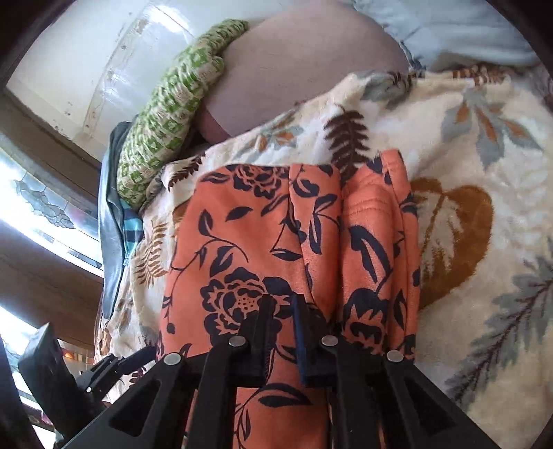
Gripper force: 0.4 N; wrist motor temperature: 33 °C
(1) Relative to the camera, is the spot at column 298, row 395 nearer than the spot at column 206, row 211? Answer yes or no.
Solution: yes
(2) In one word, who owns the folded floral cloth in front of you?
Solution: Unknown
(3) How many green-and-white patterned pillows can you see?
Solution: Just one
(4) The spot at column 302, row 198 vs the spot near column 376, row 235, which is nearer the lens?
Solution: the spot near column 376, row 235
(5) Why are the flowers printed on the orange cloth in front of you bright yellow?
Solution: They aren't yellow; the flowers printed on the orange cloth are dark navy or black.
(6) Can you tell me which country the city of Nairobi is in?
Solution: Nairobi is in Kenya.
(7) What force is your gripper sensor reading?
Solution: My gripper force sensor is reading 0.4 N.
